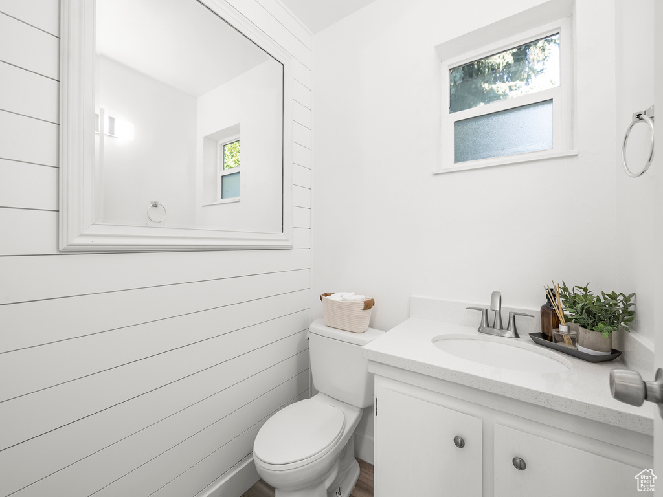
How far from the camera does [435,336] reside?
1.20 meters

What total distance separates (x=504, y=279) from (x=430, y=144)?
0.75 m

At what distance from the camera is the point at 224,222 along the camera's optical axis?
4.44 ft

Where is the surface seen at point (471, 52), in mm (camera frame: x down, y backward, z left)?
(-1000, -1443, -710)

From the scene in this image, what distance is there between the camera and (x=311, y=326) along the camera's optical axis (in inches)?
63.6

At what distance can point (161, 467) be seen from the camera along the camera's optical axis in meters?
1.11

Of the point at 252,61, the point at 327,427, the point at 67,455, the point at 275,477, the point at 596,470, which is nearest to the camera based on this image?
the point at 596,470

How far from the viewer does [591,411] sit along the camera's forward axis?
699 mm

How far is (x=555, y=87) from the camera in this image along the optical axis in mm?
1262

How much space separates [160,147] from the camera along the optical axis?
1.12 m

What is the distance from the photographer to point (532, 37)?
1308 millimetres

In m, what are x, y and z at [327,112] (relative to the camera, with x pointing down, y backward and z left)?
(-0.88, -1.83, 0.03)

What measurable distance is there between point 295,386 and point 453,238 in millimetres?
1276

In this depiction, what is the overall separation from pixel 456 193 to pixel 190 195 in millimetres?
1233

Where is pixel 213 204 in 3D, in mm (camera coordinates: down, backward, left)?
(-205, -1313, 544)

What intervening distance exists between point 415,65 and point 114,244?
63.3 inches

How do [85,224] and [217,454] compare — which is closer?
[85,224]

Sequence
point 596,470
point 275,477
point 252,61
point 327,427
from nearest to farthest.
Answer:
point 596,470
point 275,477
point 327,427
point 252,61

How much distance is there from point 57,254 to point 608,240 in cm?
192

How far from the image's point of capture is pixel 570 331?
1.07m

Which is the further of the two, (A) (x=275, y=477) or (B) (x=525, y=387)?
(A) (x=275, y=477)

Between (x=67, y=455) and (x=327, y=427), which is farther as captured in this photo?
(x=327, y=427)

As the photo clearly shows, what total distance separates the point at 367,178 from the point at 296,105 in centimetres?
66
